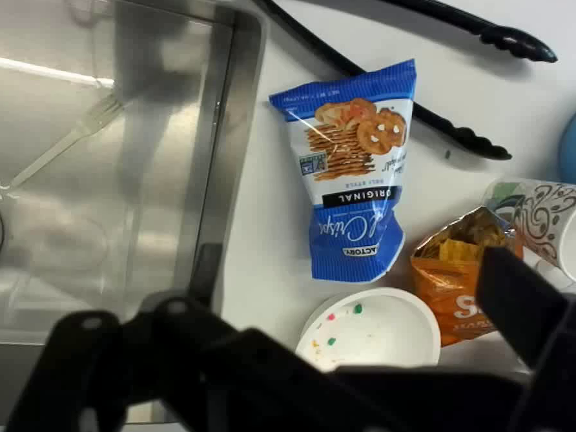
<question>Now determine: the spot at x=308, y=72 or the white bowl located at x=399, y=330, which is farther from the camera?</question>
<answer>white bowl located at x=399, y=330</answer>
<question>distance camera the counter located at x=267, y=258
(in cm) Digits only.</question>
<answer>45.5</answer>
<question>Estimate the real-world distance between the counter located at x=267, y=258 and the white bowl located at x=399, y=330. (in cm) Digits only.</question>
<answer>16.1</answer>
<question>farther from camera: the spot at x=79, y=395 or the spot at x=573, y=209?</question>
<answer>spot at x=573, y=209</answer>
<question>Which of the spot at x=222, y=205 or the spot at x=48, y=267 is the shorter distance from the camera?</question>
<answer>spot at x=222, y=205</answer>
